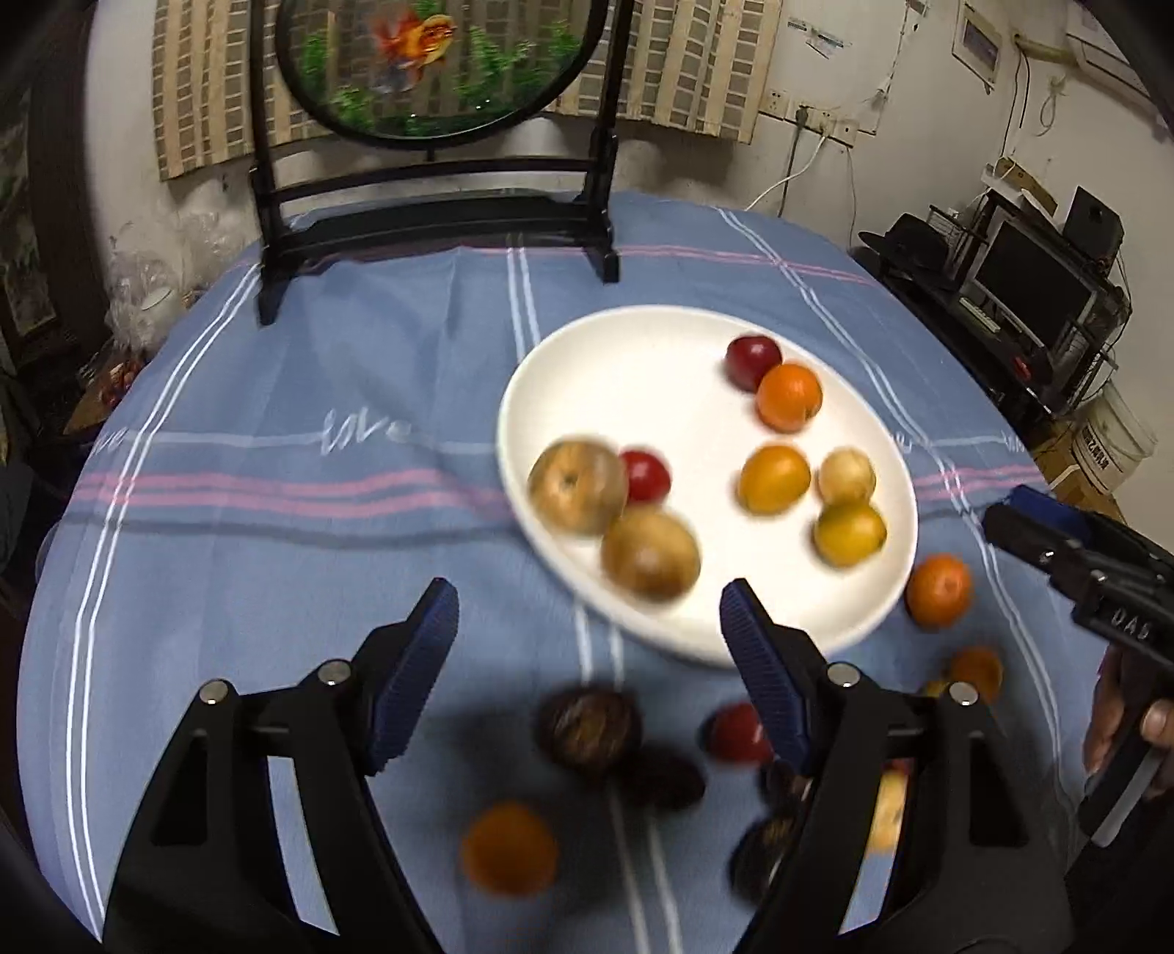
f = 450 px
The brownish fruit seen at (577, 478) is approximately 4.4 cm in width.
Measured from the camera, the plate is 29.9 cm away.
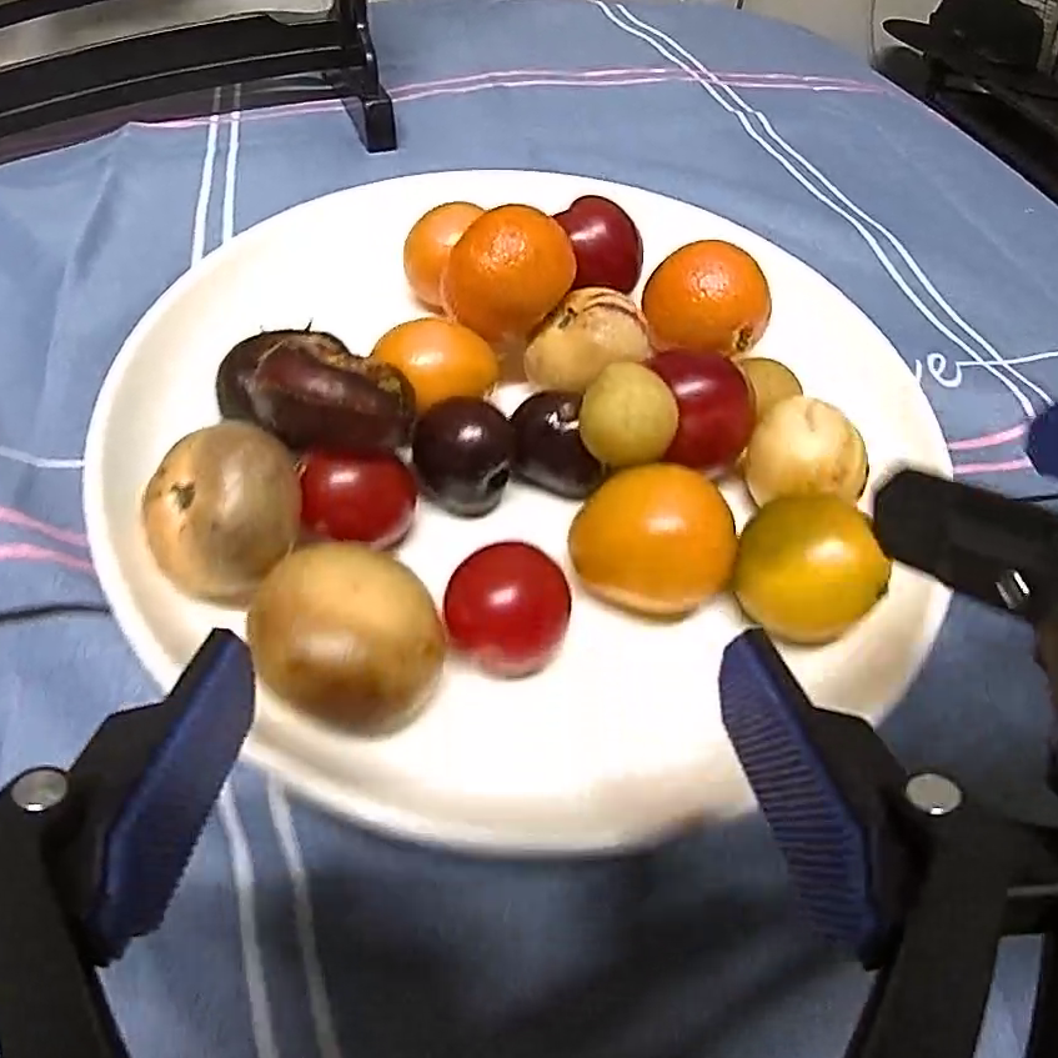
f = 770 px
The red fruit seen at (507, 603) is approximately 3.0 cm in width.
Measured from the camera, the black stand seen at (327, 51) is 41.3 cm away.
